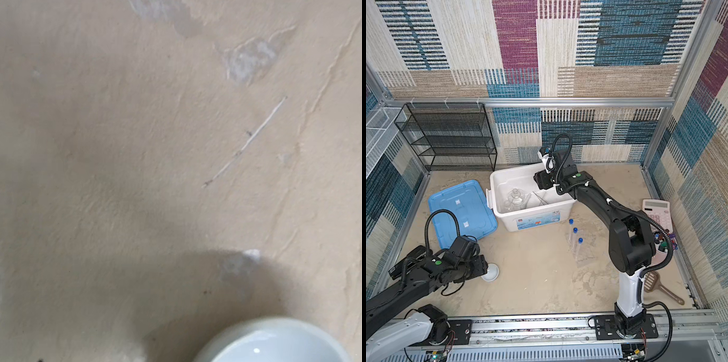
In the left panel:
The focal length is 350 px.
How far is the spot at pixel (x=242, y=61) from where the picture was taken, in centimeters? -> 12.2
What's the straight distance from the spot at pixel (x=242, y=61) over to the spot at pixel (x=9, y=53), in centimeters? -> 7.3
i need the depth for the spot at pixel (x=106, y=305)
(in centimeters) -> 11.7
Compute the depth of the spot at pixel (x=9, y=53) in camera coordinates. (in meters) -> 0.102
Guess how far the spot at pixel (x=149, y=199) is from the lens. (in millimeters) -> 117
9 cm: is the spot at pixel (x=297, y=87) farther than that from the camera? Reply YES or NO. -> YES.
